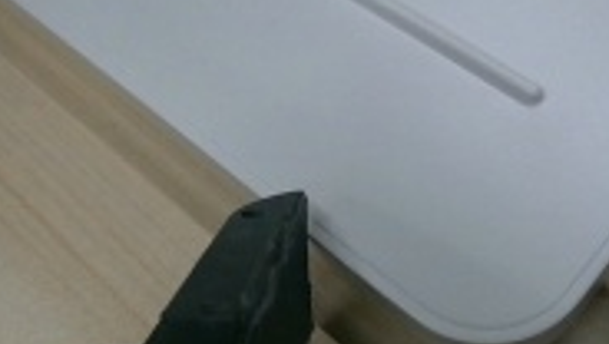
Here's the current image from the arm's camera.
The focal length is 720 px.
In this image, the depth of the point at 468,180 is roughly 9 cm.
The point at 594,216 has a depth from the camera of 9 cm.
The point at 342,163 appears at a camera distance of 10 cm.
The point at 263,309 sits 7 cm from the camera.
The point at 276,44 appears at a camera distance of 11 cm.
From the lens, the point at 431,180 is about 9 cm away.
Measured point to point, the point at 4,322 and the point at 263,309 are 7 cm apart.
